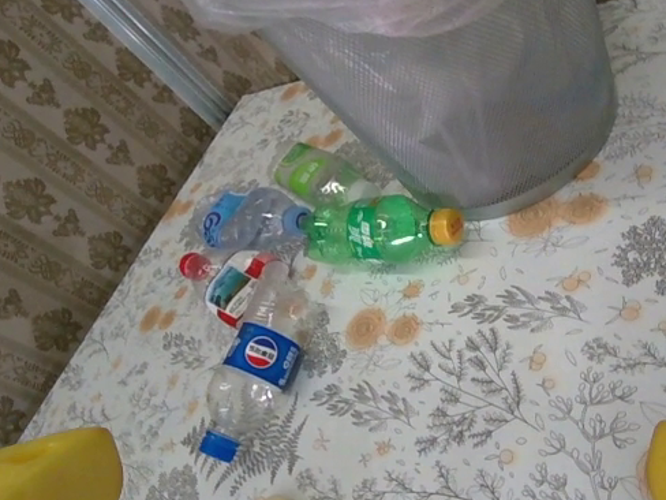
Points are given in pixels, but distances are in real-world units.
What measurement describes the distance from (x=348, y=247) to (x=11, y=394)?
1.972 ft

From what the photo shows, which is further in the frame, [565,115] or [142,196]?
[142,196]

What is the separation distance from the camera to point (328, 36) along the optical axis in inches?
12.86

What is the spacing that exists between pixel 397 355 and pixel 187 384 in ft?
0.870

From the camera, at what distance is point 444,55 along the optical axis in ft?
1.066

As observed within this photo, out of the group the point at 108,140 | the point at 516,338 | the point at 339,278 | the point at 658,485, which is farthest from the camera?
the point at 108,140

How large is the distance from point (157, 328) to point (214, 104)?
18.76 inches

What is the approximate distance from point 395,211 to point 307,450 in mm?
210

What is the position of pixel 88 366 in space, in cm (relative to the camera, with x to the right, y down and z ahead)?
(-32.9, 15.7, 74.5)

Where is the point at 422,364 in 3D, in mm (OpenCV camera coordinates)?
(71, 89, 415)

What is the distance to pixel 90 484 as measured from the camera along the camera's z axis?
0.089 meters

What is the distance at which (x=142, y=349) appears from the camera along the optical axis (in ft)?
2.244

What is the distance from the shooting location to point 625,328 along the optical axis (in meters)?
0.331

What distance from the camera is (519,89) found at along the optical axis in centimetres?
35.5

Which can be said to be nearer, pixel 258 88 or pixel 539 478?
pixel 539 478

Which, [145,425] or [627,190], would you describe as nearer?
[627,190]

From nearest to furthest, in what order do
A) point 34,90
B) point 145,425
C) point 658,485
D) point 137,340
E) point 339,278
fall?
1. point 658,485
2. point 339,278
3. point 145,425
4. point 137,340
5. point 34,90

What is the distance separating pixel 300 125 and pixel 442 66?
0.459 m

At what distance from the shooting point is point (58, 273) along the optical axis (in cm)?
83.6

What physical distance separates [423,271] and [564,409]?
0.176 metres

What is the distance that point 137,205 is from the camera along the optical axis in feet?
3.025

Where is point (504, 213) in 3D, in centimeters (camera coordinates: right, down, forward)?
(14.6, -3.1, 44.4)

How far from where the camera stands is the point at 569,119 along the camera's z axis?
388 mm
